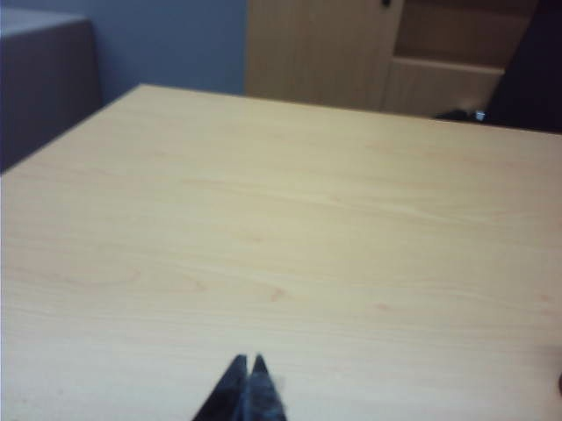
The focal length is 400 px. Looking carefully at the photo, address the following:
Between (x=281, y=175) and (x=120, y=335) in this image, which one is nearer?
(x=120, y=335)

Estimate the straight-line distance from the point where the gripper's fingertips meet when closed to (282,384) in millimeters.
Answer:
202

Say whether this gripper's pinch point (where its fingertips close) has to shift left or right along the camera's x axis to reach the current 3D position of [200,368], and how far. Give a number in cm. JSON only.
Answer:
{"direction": "left", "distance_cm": 5.3}

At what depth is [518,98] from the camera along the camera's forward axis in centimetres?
135.7

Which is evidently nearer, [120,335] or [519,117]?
[120,335]

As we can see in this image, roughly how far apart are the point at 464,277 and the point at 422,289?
5.4 cm

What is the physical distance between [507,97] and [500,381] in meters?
1.343

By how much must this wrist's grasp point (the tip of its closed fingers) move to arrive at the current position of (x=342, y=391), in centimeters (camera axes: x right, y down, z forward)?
(4.7, 8.8, 18.4)

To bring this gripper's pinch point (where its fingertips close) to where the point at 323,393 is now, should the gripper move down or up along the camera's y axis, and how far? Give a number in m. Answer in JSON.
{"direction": "down", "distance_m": 0.088}

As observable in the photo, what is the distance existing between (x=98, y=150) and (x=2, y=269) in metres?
0.266

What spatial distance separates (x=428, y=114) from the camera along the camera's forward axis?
154.0cm

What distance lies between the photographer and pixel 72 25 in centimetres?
179.9

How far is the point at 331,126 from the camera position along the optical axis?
2.535 feet

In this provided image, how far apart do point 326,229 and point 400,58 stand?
1286 millimetres

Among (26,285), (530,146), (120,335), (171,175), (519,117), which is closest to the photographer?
(120,335)

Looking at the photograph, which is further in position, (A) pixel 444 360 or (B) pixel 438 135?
(B) pixel 438 135

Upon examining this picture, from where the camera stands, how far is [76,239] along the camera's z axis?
394mm

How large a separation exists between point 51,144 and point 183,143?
0.597ft

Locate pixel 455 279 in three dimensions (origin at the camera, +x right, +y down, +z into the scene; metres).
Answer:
(0.167, 0.068, 0.400)

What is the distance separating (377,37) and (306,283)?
1275 mm

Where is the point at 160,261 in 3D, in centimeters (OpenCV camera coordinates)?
(-12.1, 4.8, 37.7)

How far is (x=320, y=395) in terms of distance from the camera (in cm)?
27.5

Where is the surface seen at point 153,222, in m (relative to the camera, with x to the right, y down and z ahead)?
(-0.146, 0.012, 0.432)

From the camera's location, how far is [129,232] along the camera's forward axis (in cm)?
41.2

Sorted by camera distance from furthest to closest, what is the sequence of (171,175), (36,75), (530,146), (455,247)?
(36,75) > (530,146) > (171,175) > (455,247)

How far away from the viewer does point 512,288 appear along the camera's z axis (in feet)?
1.300

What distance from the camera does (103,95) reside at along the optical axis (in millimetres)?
2135
